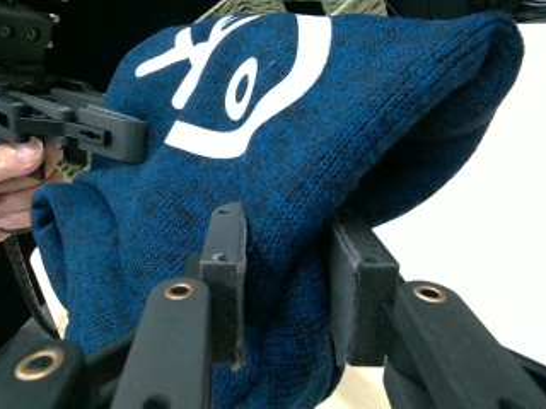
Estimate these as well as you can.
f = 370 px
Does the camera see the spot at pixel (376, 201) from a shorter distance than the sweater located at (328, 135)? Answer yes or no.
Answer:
No
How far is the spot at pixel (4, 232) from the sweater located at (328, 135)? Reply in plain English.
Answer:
The spot at pixel (4, 232) and the sweater located at (328, 135) sit about 10.7 inches from each other.
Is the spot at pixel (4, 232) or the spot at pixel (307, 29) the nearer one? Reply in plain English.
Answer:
Between the spot at pixel (4, 232) and the spot at pixel (307, 29), the lens is nearest to the spot at pixel (307, 29).
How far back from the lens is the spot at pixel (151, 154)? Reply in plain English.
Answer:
The spot at pixel (151, 154) appears at a camera distance of 8.0 inches.
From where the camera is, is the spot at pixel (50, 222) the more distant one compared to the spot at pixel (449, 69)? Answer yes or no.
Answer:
Yes
